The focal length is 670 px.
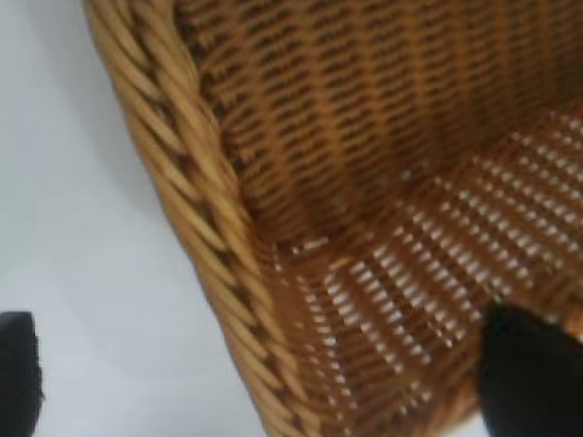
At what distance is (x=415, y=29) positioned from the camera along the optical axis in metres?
0.256

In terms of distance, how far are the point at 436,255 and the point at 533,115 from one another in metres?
0.088

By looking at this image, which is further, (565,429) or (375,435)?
(375,435)

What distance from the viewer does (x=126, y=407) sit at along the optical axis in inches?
10.96

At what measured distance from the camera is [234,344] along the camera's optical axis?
16.9 centimetres

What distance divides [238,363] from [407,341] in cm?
9.0

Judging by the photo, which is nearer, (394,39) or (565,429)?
(565,429)

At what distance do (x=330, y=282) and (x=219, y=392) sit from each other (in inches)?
3.00

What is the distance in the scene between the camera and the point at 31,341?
11.7 centimetres

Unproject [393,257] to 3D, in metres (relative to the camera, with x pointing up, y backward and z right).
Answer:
(-0.016, -0.270, 0.041)

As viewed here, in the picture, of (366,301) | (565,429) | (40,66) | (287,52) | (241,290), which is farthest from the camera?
(366,301)

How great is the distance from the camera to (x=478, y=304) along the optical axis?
0.805 ft

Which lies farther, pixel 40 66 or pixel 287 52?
pixel 287 52

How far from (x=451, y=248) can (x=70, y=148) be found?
14.9 centimetres

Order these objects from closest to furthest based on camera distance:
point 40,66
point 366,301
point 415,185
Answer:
point 40,66 → point 366,301 → point 415,185

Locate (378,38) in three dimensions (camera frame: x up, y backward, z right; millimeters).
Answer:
(67, -250, 32)

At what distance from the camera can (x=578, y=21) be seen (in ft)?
0.963

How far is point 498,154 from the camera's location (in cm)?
29.6

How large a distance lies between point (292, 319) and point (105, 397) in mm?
90

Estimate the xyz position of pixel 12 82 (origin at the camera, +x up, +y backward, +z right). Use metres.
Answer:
(0.043, -0.209, -0.088)

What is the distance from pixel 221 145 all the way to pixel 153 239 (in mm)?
47

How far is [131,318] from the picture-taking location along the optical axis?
26.1cm

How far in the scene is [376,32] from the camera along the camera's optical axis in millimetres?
248
